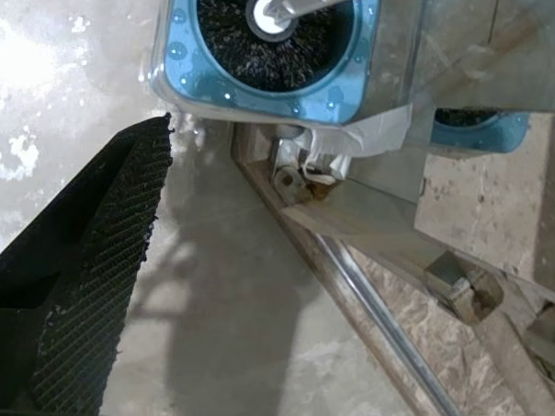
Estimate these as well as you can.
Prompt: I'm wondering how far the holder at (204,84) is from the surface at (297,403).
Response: ~13.1 in.

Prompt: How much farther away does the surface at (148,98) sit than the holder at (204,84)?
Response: ~6.2 in.

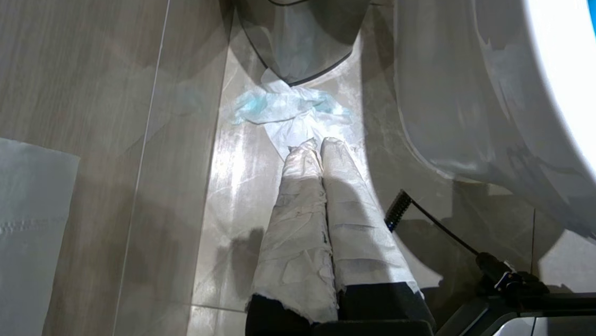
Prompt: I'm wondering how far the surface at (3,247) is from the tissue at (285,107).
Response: ~23.0 in.

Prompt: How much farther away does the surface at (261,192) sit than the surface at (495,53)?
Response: ~13.7 in.

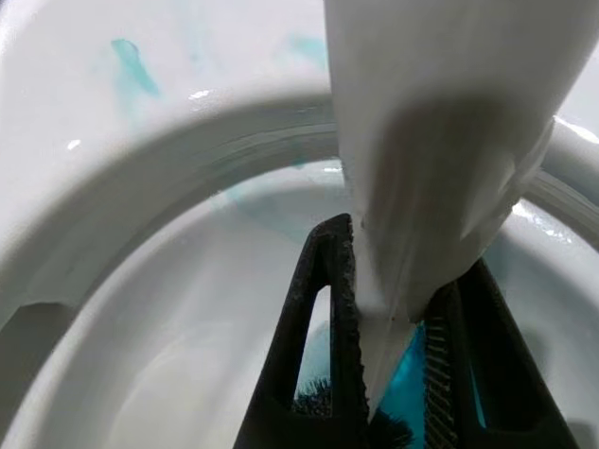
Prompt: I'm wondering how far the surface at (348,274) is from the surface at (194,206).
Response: ~6.8 in.

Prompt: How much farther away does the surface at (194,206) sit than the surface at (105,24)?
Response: ~1.8 in.

